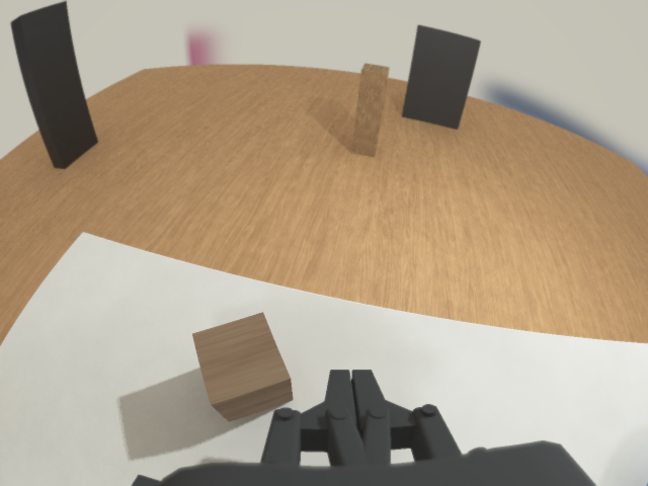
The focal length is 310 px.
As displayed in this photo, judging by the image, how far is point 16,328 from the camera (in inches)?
5.15

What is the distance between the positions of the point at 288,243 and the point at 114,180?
4.628 ft

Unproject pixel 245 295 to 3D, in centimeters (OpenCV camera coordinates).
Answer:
(-4.5, 3.0, 17.3)

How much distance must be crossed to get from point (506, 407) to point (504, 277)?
4.974ft

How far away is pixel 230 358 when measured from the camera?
0.112 meters

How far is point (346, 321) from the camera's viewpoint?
0.165m

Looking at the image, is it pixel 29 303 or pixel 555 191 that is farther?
pixel 555 191

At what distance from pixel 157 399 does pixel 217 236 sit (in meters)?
1.434

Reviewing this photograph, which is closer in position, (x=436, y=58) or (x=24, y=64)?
(x=24, y=64)

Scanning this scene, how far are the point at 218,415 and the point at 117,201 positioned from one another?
1.994 meters

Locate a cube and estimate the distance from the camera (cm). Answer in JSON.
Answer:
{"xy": [242, 368], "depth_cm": 11.0}

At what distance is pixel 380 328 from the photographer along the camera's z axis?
16.3cm

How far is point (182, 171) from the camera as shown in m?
1.882

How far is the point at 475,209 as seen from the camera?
1.781 meters

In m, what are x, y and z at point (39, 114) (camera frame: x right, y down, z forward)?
(-2.242, -1.011, 1.547)

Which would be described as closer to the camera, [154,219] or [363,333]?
[363,333]

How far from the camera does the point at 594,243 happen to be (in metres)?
1.653

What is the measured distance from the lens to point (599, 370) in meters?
0.137
